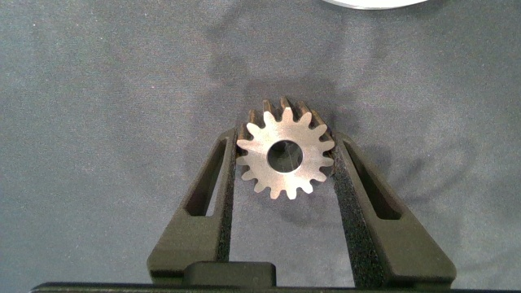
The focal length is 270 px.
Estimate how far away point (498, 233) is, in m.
0.16
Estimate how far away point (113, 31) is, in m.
0.11
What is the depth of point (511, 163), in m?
0.14
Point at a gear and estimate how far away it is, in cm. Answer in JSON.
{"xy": [282, 134], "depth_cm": 10.7}
